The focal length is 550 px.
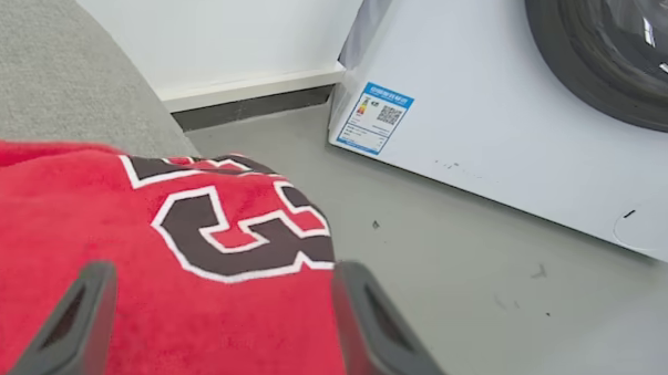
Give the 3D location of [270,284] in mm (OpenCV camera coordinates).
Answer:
(-20, 31, 172)

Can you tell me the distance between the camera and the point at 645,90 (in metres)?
0.749

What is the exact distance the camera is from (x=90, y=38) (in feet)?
1.002

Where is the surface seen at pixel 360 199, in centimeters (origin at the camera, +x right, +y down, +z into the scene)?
(3.9, 2.0, 87.8)

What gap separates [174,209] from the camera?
0.178 metres

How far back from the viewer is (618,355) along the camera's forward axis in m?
0.856

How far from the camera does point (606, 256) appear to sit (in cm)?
101.0

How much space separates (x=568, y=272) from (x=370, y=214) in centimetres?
33.8

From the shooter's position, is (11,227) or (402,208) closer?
(11,227)

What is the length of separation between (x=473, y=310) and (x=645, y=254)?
1.380ft

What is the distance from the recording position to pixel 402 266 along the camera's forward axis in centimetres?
81.4

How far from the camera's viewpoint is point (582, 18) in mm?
700

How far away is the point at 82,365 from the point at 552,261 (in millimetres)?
956

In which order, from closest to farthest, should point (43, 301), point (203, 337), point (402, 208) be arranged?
point (43, 301) → point (203, 337) → point (402, 208)

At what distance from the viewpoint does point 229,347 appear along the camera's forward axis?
15.1cm

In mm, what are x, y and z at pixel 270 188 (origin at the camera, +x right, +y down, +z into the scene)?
(-25, 0, 212)

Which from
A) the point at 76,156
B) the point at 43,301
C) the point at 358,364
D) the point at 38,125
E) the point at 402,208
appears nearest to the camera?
the point at 358,364

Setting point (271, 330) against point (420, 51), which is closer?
point (271, 330)

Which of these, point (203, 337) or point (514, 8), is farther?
point (514, 8)

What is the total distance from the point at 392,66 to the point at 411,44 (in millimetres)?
38

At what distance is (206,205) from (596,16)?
647 millimetres

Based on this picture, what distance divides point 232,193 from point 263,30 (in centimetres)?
60.6

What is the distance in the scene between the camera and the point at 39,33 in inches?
11.05
